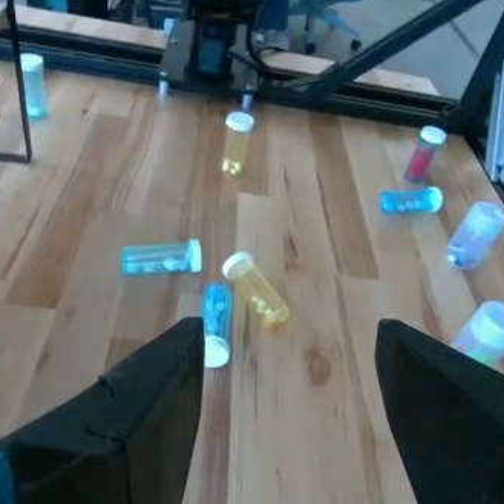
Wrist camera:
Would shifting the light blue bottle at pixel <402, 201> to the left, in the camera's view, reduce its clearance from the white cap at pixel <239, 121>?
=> yes
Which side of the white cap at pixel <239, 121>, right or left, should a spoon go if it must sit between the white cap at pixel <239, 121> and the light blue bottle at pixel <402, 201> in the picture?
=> right
